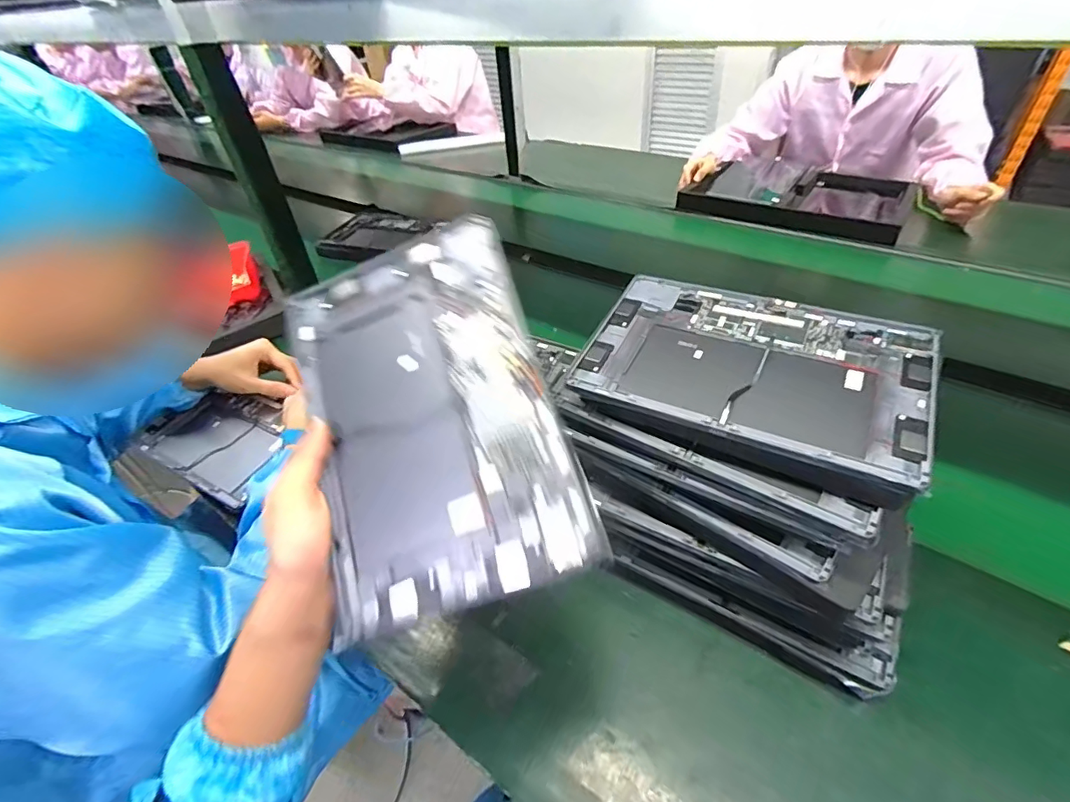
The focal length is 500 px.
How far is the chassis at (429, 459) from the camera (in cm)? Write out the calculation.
Edge pixels: (359, 264), (475, 607)
Physical span ≈ 25.0 cm
Apparent span = √((475 - 359)² + (607 - 264)²) = 362 px
Distance = focal length · physical span / apparent span = 500 · 25.0 / 362 = 34.5 cm
